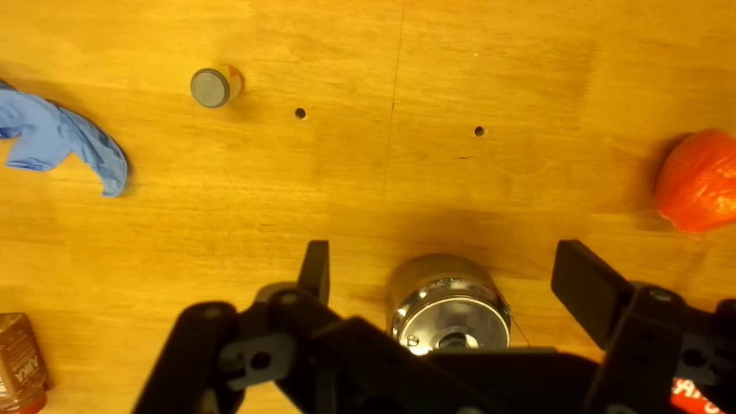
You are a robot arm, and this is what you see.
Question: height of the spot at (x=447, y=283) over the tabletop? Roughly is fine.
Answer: Approximately 6 centimetres.

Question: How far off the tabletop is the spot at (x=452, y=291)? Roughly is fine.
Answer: Approximately 7 centimetres.

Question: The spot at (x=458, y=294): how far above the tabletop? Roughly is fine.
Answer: Approximately 7 centimetres.

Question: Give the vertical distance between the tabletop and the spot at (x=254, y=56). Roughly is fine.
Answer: Approximately 0 centimetres.

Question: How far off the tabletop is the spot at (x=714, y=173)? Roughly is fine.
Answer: Approximately 6 centimetres.

